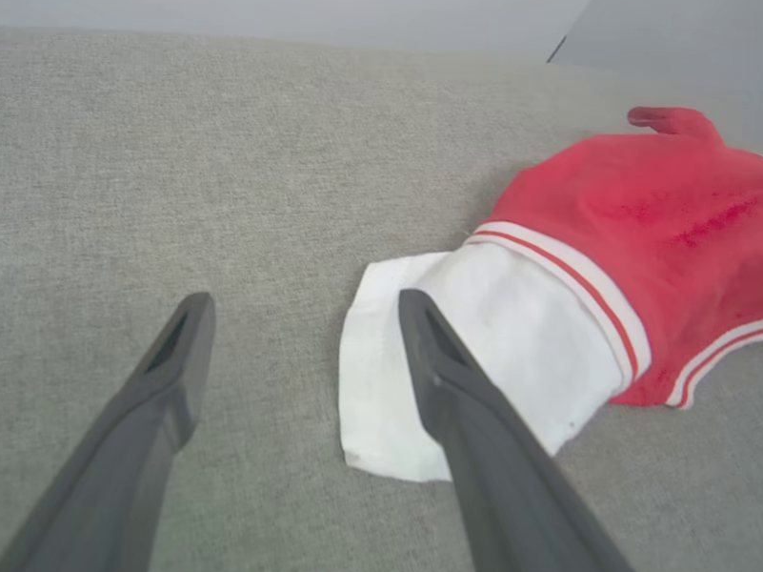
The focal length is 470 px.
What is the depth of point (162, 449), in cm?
7.4
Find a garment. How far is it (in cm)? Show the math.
Location: (711, 251)
Edge pixels: (547, 160), (636, 404)
Apparent size = √((636 − 547)² + (404 − 160)²) = 260 px
True size ≈ 12.9 cm
Depth = focal length × true size / apparent size = 470 × 12.9 / 260 = 23.3 cm
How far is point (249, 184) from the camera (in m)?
0.251
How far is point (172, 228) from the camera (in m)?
0.225
